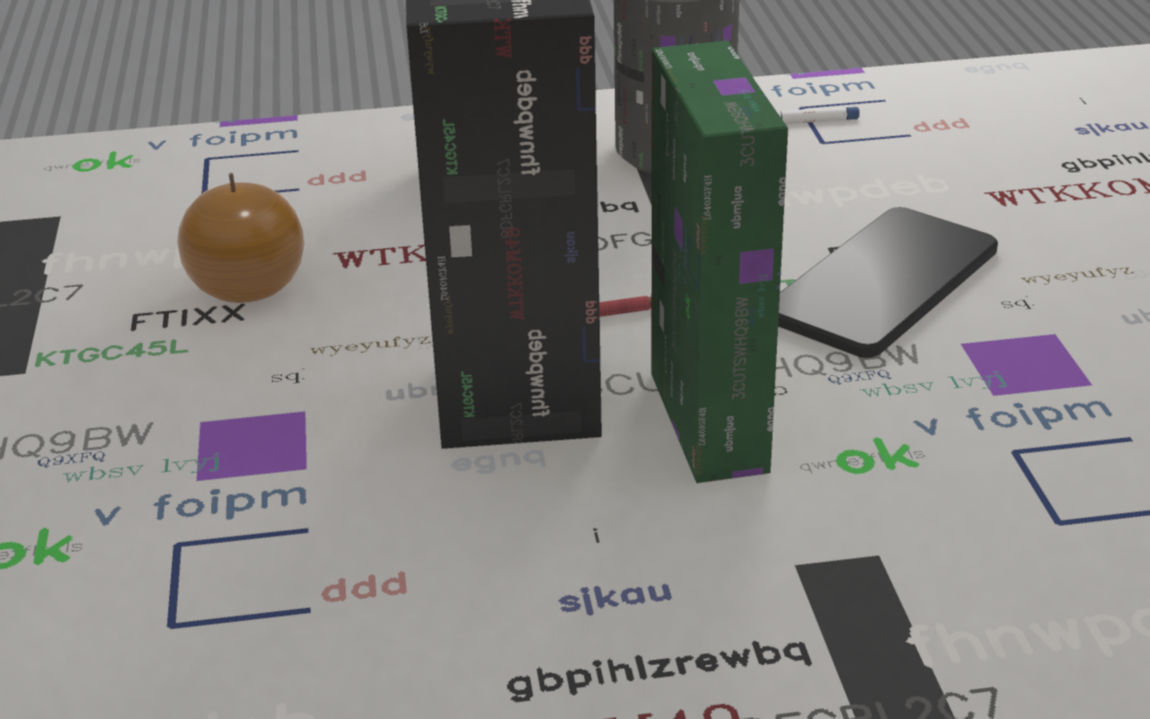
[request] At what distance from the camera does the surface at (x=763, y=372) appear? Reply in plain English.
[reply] By my estimate, the surface at (x=763, y=372) is 72.7 centimeters from the camera.
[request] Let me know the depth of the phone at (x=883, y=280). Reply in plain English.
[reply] Relative to the camera, the phone at (x=883, y=280) sits at a depth of 88.2 centimeters.
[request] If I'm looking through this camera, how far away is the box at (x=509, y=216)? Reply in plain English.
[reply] From the lens, the box at (x=509, y=216) is about 71.6 centimeters away.
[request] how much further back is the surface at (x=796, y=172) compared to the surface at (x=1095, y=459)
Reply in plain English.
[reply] The front-to-back separation from the surface at (x=1095, y=459) back to the surface at (x=796, y=172) is 24.4 centimeters.
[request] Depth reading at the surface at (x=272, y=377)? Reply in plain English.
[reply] From the viewpoint of this photo, the surface at (x=272, y=377) is 83.4 centimeters away.
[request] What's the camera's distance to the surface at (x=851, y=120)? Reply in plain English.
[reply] The depth of the surface at (x=851, y=120) is 106.4 centimeters.
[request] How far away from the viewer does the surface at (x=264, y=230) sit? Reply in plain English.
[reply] From the viewpoint of this photo, the surface at (x=264, y=230) is 86.0 centimeters away.
